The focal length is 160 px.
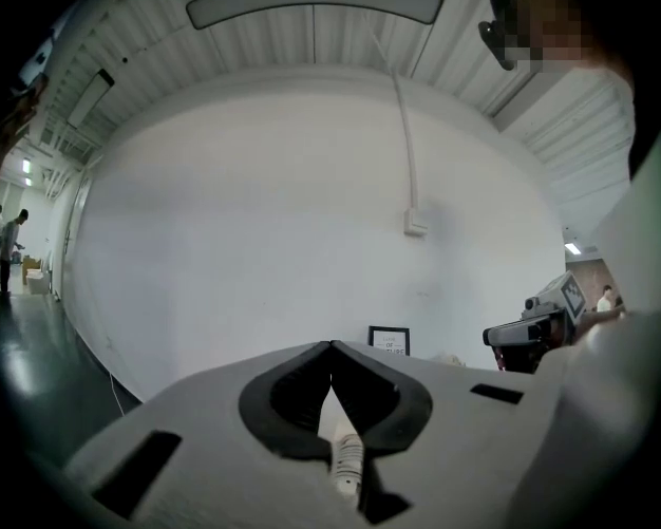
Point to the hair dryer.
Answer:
(347, 459)

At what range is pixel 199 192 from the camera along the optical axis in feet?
1.855

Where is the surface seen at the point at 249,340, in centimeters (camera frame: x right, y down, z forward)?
(-30.0, 28.4, 52.3)

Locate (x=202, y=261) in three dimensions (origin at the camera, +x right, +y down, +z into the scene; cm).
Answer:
(-52.0, -1.2, 54.3)

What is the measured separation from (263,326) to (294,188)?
535mm

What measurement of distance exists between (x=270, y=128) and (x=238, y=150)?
19.2 cm

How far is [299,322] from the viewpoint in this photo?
0.535 metres

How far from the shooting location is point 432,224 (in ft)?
1.926

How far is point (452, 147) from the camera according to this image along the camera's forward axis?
24.96 inches

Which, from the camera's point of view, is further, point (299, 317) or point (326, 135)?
point (326, 135)

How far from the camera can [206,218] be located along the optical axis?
1.828ft

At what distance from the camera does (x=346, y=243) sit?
0.565 metres

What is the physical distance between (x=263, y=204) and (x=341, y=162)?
14.30 inches

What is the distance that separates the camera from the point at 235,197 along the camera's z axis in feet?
1.862

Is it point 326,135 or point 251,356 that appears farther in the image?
point 326,135

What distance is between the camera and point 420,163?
610 millimetres

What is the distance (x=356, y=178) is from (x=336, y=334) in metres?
0.598
